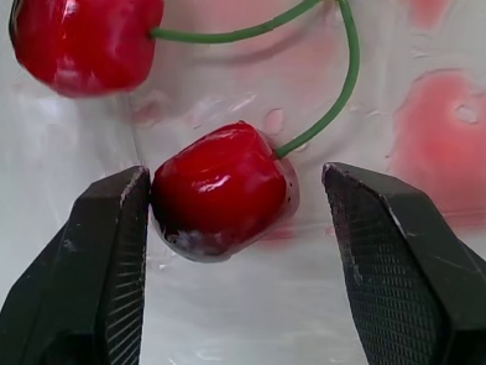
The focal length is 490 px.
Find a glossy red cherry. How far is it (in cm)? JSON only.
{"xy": [88, 6], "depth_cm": 8.8}
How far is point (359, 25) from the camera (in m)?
0.101
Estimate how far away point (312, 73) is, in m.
0.106
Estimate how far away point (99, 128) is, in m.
0.123
